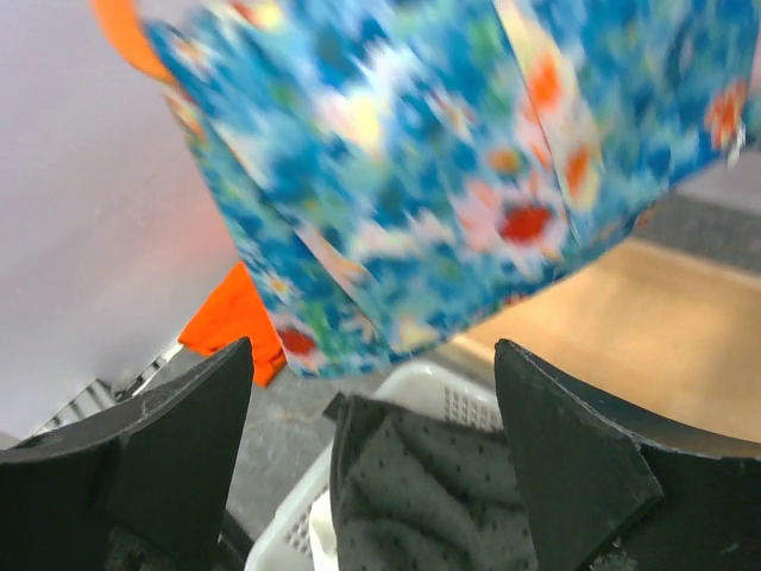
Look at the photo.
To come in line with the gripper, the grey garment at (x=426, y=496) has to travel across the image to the left.
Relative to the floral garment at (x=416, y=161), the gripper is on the left.
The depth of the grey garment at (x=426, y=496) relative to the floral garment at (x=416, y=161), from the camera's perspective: farther.
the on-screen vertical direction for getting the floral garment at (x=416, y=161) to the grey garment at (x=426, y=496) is down
